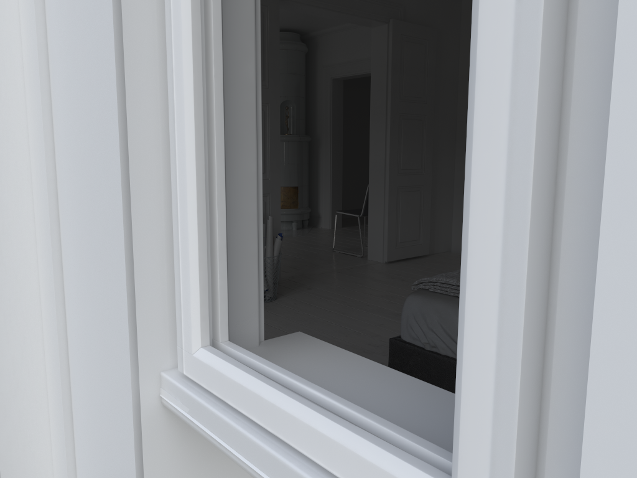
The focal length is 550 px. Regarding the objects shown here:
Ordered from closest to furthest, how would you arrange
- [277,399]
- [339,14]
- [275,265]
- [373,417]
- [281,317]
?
[373,417] → [277,399] → [281,317] → [275,265] → [339,14]

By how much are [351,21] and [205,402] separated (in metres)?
5.05

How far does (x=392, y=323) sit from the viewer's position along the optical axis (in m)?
3.61

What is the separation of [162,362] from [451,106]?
18.9 feet

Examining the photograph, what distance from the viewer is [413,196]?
567 centimetres

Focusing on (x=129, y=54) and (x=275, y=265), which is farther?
(x=275, y=265)

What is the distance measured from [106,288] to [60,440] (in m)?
0.67

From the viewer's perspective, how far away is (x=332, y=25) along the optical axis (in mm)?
7383

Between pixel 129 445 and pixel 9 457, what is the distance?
2.23 ft

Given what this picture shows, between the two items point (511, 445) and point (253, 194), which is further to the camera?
point (253, 194)

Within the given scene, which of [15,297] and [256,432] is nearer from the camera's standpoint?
[256,432]

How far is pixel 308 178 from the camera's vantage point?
8031mm

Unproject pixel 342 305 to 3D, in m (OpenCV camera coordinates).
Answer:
(0.18, 0.50, 4.03)

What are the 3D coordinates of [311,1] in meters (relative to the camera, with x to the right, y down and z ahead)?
(-0.06, -1.97, 4.62)

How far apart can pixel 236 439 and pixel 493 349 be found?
0.34 m

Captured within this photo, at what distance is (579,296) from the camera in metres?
0.32

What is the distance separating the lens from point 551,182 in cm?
33

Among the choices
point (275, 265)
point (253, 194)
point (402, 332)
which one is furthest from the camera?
point (275, 265)

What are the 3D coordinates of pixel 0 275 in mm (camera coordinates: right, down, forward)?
(-927, 112, 1610)

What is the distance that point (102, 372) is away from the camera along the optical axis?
1378 mm

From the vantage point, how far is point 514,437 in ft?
1.10

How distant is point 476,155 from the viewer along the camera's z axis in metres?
0.34

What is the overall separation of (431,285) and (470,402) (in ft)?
6.57
